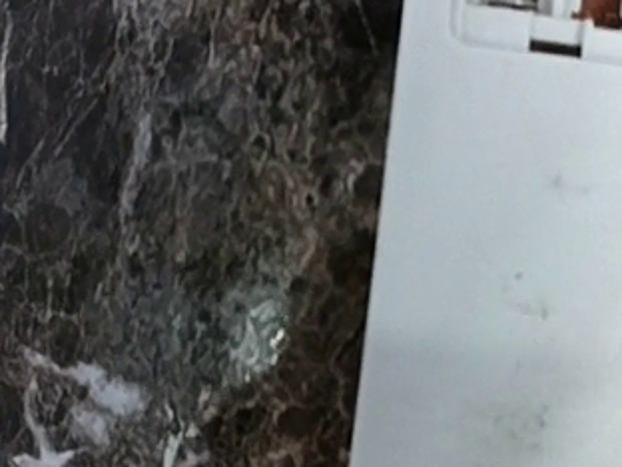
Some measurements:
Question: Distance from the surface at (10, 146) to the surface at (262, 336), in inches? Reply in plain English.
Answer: The 3D distance between the surface at (262, 336) and the surface at (10, 146) comes to 2.3 in.

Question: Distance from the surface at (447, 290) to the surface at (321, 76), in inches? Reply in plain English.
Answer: The 3D distance between the surface at (321, 76) and the surface at (447, 290) comes to 1.5 in.

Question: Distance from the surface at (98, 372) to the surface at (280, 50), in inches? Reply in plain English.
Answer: The 3D distance between the surface at (280, 50) and the surface at (98, 372) comes to 2.6 in.

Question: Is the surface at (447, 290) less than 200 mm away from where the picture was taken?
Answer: Yes.

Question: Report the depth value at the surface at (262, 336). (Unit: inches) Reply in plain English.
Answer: Relative to the camera, the surface at (262, 336) sits at a depth of 4.2 in.

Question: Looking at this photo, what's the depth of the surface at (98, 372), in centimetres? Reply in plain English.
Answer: From the viewpoint of this photo, the surface at (98, 372) is 11.8 cm away.

